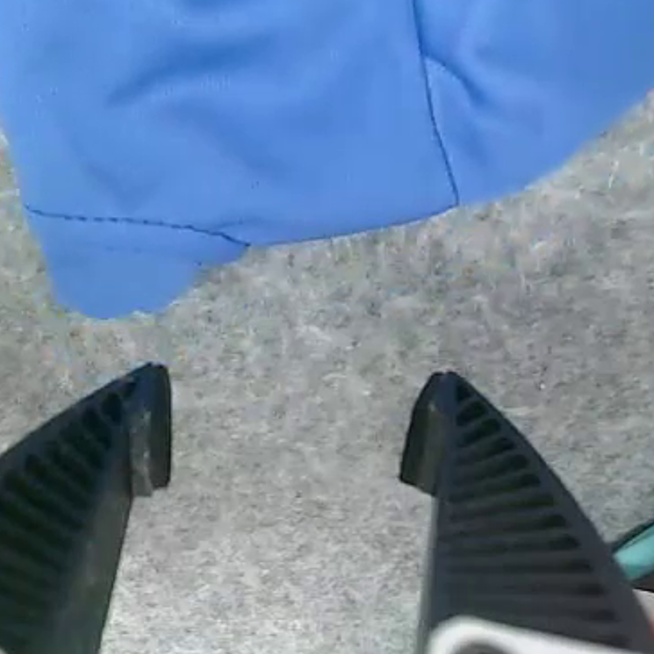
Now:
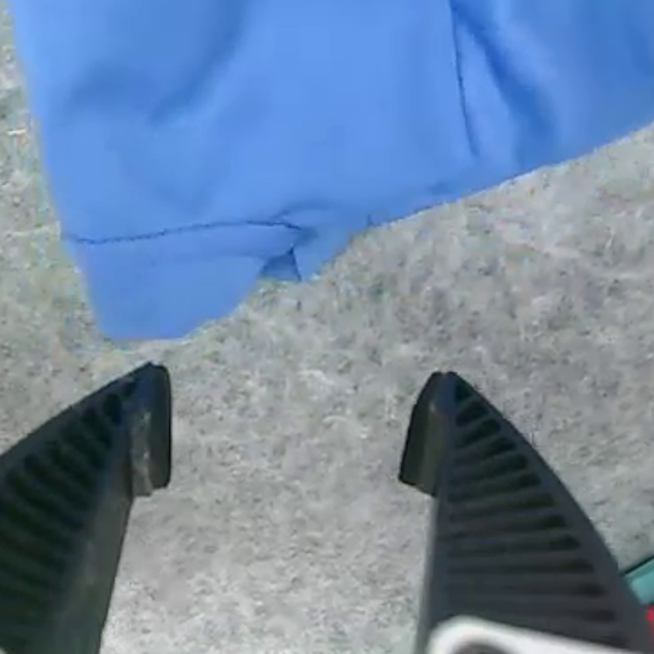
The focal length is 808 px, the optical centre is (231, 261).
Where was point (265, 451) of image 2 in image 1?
[263, 414]
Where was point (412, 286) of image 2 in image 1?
[408, 235]
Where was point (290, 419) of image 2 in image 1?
[288, 378]
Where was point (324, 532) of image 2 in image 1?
[329, 495]
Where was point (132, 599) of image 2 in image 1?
[135, 571]
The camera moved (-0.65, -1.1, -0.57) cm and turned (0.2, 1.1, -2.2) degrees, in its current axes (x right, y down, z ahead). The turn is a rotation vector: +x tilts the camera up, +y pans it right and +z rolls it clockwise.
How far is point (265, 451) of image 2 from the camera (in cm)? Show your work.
Match in image 1: (263, 414)
Lens distortion: small
Without the rotation = (263, 414) rotated by (-0.2, -1.1, 2.2) degrees = (242, 418)
Shift in y = 418 - 451 = -33 px
Pixels from centre = 418 - 261 = 157 px
Depth = (focal length * move down - pixels from centre * move ahead) / shift = (808 * (-1.1) - 157 * (-0.57)) / (-33) = (-888.8 - (-89.49)) / (-33) = -799.31 / (-33) = 24.2 cm
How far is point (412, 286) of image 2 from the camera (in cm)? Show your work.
Match in image 1: (408, 235)
Lens distortion: small
Without the rotation = (408, 235) rotated by (-0.2, -1.1, 2.2) degrees = (393, 244)
Shift in y = 244 - 286 = -42 px
Pixels from centre = 244 - 261 = -17 px
Depth = (focal length * move down - pixels from centre * move ahead) / shift = (808 * (-1.1) - (-17) * (-0.57)) / (-42) = (-888.8 - 9.69) / (-42) = -898.49 / (-42) = 21.4 cm
